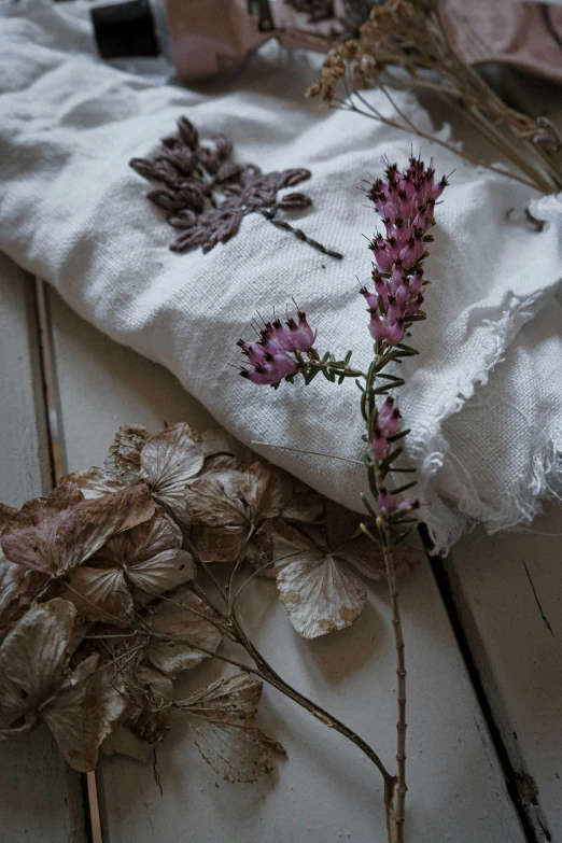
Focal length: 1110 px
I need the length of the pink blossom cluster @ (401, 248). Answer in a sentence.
A ruler laid along the pink blossom cluster @ (401, 248) would read about 3.9 cm.
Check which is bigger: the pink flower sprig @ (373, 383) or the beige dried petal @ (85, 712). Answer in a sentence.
Of the pink flower sprig @ (373, 383) and the beige dried petal @ (85, 712), the one you would call bigger is the pink flower sprig.
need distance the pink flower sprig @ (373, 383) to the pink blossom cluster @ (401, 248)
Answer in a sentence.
A straight line from the pink flower sprig @ (373, 383) to the pink blossom cluster @ (401, 248) would be 3.1 cm long.
